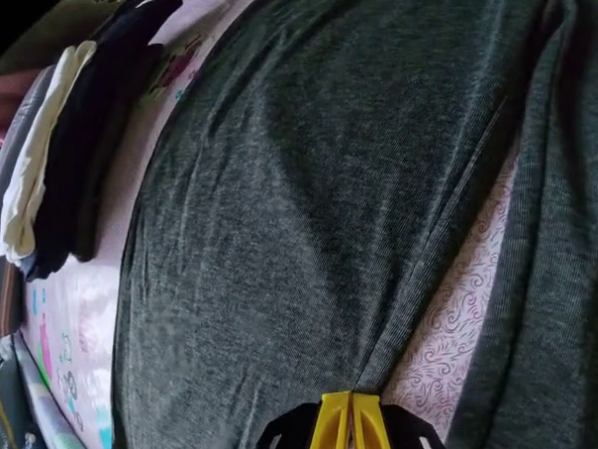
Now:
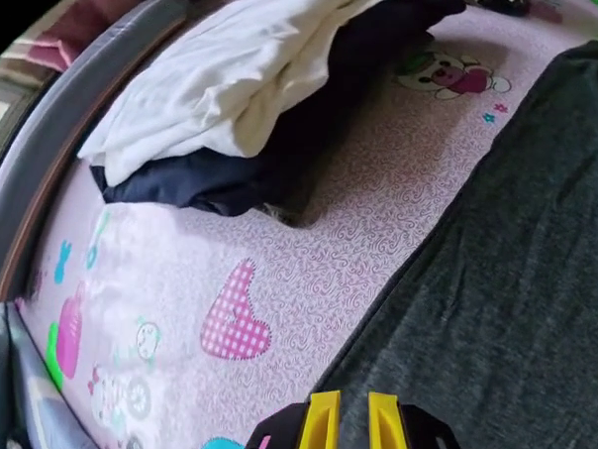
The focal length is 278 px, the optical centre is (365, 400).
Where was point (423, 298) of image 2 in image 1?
[135, 285]
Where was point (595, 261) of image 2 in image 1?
[248, 165]
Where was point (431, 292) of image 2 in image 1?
[137, 279]
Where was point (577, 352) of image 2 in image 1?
[232, 284]
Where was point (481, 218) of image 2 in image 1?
[157, 197]
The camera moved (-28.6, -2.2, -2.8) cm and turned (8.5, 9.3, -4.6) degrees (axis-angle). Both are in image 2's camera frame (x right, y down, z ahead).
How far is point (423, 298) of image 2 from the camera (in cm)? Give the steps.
In image 1: (135, 285)
Lens distortion: too large to triangulate
Depth: about 20.3 cm
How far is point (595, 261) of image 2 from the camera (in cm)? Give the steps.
In image 1: (248, 165)
Lens distortion: too large to triangulate
Depth: about 17.2 cm
